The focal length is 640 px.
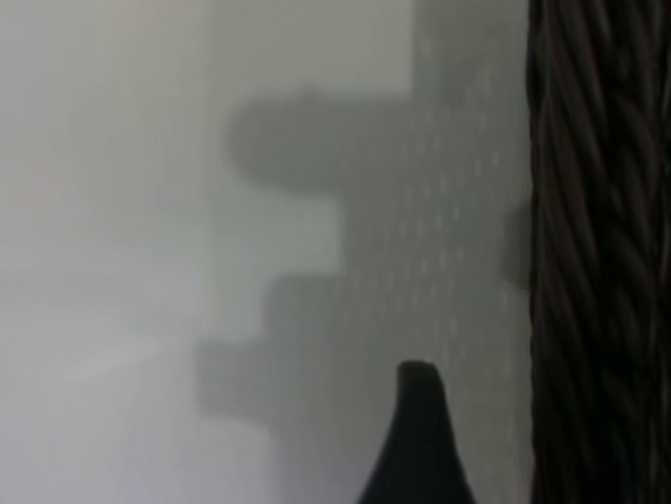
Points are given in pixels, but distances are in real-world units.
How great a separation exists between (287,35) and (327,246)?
67 mm

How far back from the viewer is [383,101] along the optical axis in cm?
20.2

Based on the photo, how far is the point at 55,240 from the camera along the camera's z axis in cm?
20.9

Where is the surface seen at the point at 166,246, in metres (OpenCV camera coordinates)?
(-0.057, -0.004, 0.208)

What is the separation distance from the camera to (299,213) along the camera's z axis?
206mm

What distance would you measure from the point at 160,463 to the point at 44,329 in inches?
2.29

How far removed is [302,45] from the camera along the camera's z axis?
0.661ft

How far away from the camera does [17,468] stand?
215mm

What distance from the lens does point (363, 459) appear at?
211mm

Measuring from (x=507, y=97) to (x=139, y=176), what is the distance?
118mm

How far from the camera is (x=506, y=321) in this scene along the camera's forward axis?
20.4 cm

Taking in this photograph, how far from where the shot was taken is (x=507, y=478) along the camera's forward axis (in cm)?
20.9

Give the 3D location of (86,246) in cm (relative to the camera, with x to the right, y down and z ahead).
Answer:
(-8.3, -0.4, 20.9)

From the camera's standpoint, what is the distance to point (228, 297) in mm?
208

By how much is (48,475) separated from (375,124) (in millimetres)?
157

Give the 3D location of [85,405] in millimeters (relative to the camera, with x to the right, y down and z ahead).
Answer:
(-84, 48, 212)

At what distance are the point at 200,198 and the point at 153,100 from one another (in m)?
0.034
